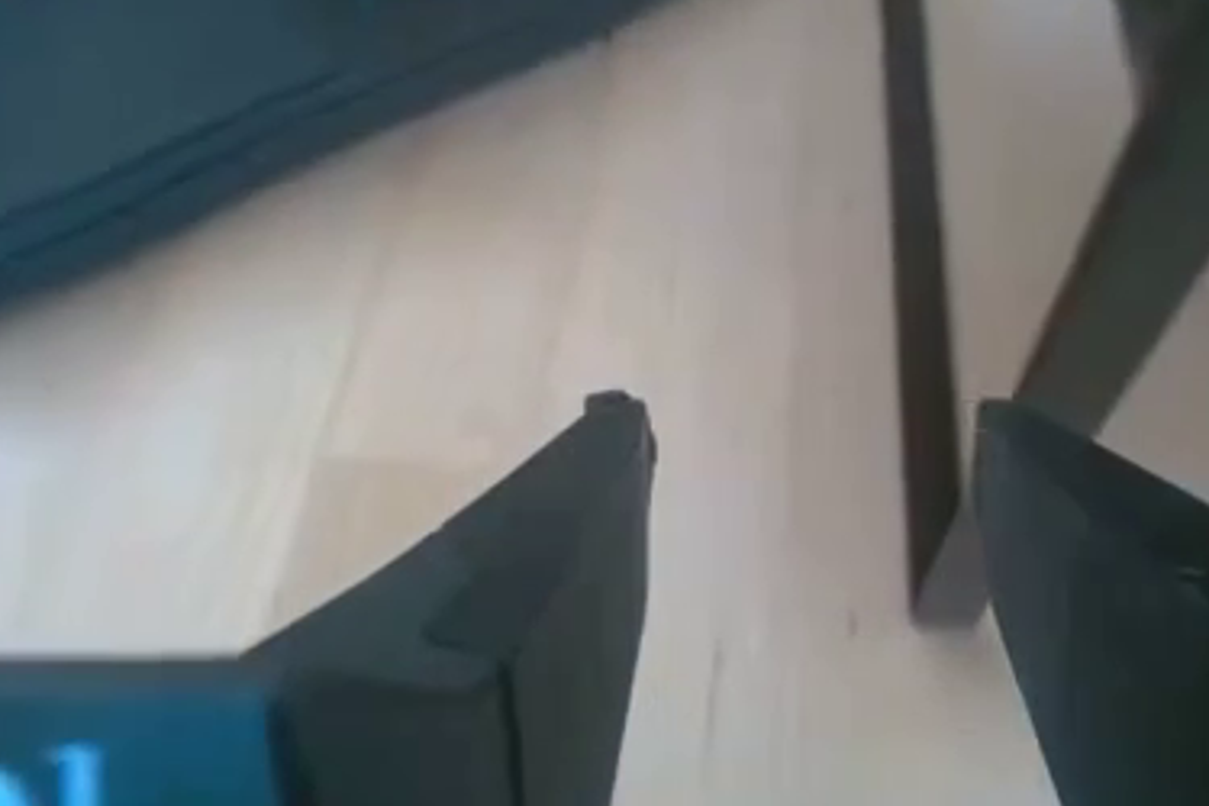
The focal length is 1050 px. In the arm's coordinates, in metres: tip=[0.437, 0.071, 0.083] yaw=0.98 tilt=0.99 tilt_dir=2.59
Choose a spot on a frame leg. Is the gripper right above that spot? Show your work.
Frame leg: at (917, 191)
Where the gripper would land: (815, 703)
Offset right in the image ≈ 0.028 m
Offset up in the image ≈ 0.110 m
Image right, in the arm's axes = (cos(yaw), sin(yaw)) = (cos(0.98), sin(0.98)) = (0.557, 0.830)
Image up, in the arm's axes = (-sin(yaw), cos(yaw)) = (-0.830, 0.557)
Move = offset right × image right + offset up × image up = 0.028 × (0.557, 0.830) + 0.110 × (-0.830, 0.557) = (-0.076, 0.085) m
New position = tip + move = (0.437, 0.071) + (-0.076, 0.085) = (0.361, 0.156) m
Distance to move = √((-0.076)² + 0.085²) = 0.114 m
Lined up (within 0.02 m)? 0.114 ≥ 0.02, so no
